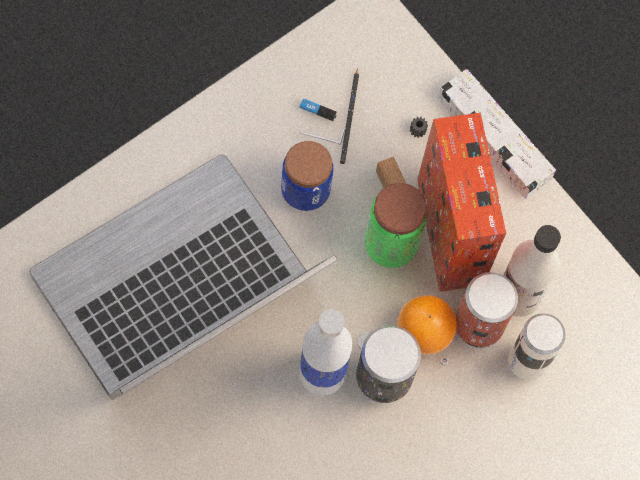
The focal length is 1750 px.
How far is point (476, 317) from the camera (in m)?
2.184
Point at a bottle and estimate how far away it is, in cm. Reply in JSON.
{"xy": [534, 269], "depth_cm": 215.9}
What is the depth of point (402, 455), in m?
2.241
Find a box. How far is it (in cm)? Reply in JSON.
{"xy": [499, 134], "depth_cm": 235.6}
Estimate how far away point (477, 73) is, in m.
3.451
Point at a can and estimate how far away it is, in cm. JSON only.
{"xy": [486, 309], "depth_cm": 218.3}
